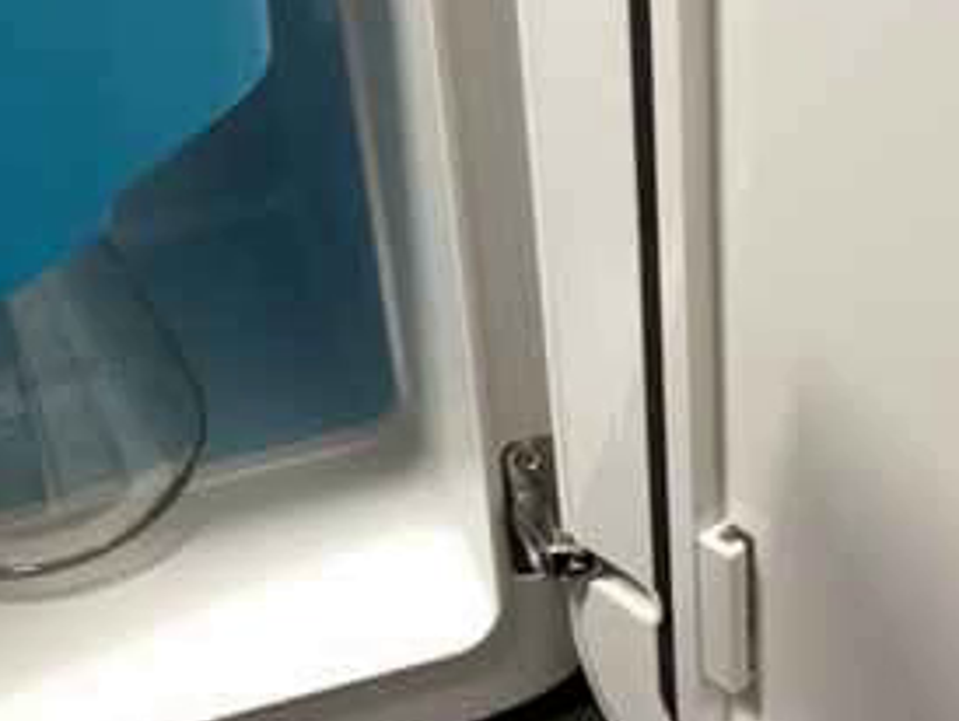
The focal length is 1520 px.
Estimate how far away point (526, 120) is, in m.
0.276
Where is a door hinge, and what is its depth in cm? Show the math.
Pixel: (544, 551)
Endpoints: (529, 437), (557, 575)
Span in pixels = √((557 − 529)² + (575 − 437)²) = 141 px
Actual span ≈ 2.8 cm
Depth = focal length × actual span ÷ span in pixels = 1520 × 2.8 ÷ 141 = 30.2 cm
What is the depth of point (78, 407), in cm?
39.1
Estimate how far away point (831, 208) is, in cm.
22.7
